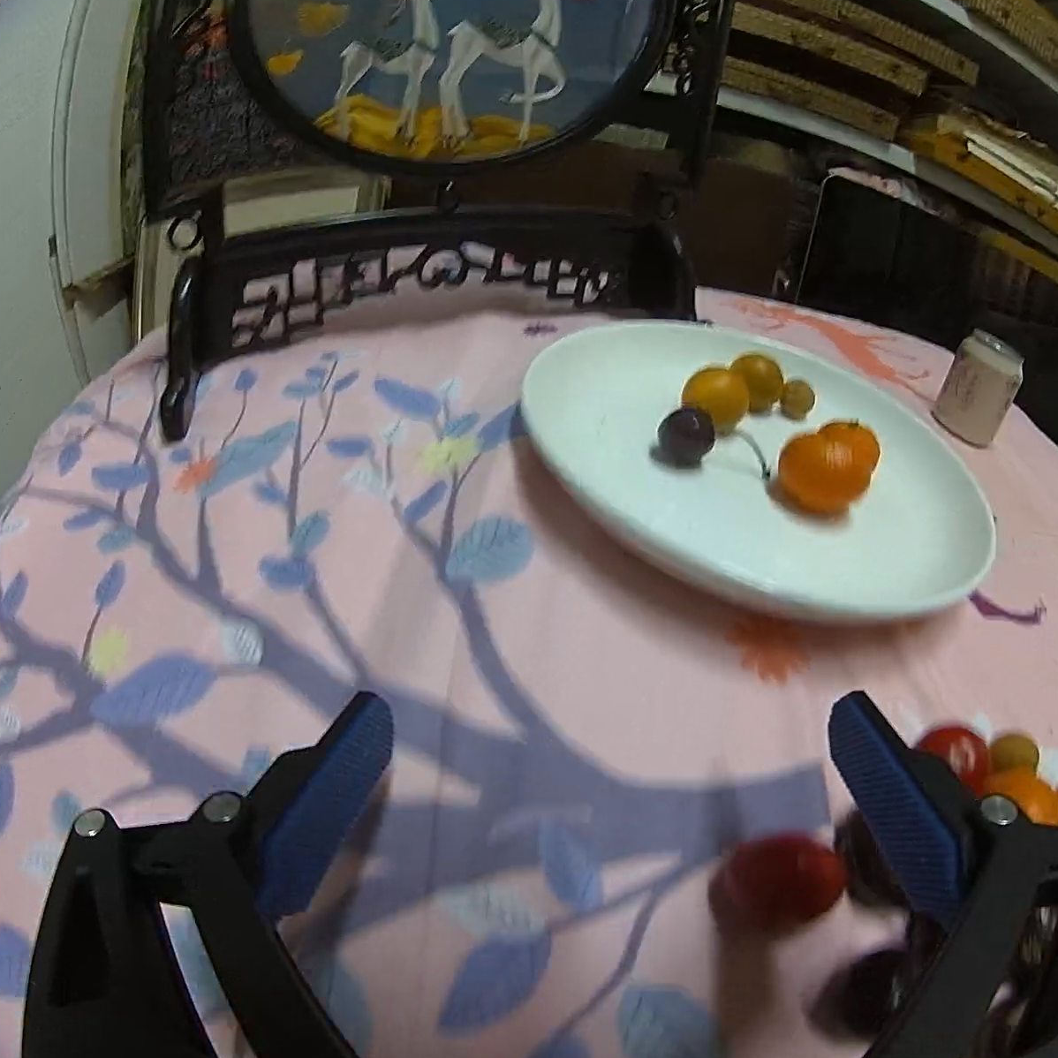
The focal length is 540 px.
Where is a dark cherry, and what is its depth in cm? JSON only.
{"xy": [687, 434], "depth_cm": 24.8}
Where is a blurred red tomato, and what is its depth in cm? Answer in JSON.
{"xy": [780, 875], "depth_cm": 11.3}
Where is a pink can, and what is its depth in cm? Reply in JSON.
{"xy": [978, 387], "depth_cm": 36.0}
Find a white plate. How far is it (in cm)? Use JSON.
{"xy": [608, 440], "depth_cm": 27.0}
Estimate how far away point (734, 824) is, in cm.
14.1
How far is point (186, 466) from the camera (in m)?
0.216
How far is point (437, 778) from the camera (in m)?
0.132
